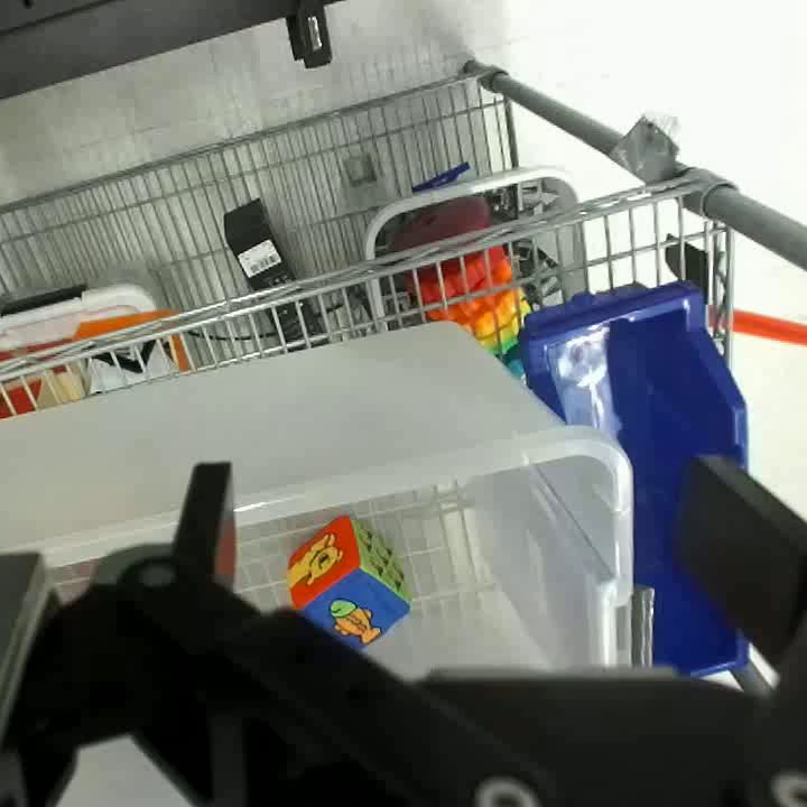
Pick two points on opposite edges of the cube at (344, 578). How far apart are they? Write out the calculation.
Physical span: about 11.6 cm
Opposite edges: (307, 541), (392, 626)
Span in the image = sqrt((392 - 307)^2 + (626 - 541)^2) = 120 px
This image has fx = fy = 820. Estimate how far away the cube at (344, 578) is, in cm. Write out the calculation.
Distance = focal length * physical span / span in the image = 820 * 11.6 / 120 = 79.3 cm
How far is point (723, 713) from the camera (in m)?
0.09
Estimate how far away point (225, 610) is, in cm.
10.8
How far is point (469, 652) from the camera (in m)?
0.87
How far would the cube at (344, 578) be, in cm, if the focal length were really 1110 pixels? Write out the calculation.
Distance = focal length * physical span / span in the image = 1110 * 11.6 / 120 = 107.3 cm
